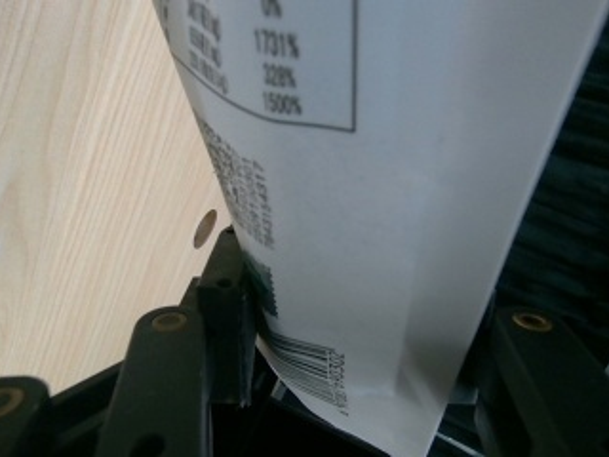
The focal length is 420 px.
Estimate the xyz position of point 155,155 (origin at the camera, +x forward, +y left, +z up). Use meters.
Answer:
(0.305, 0.112, 0.055)

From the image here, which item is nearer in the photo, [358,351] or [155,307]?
[358,351]

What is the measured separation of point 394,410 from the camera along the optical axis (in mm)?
86

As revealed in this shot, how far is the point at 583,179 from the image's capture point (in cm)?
142.1

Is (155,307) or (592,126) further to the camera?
(592,126)

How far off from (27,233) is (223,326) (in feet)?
0.649

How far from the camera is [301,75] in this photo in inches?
1.88

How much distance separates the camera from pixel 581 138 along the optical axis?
1396mm

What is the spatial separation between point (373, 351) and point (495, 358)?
0.067ft

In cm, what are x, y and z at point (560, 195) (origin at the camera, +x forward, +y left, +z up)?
(143.3, -87.2, 11.4)

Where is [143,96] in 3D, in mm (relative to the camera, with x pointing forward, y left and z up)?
(262, 103, 85)

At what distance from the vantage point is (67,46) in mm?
192

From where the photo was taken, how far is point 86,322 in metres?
0.316

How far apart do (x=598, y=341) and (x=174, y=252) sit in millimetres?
1678

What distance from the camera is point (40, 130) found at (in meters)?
0.198

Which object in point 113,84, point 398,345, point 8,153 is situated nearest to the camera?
point 398,345

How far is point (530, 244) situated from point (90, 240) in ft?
4.972

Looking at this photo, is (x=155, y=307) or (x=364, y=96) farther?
(x=155, y=307)

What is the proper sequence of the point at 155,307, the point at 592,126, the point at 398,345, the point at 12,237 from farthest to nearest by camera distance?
the point at 592,126
the point at 155,307
the point at 12,237
the point at 398,345

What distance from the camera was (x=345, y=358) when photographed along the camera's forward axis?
0.081 m

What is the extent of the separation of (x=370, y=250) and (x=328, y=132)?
2.0 cm

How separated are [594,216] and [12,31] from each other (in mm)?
1699

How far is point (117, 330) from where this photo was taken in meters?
0.369
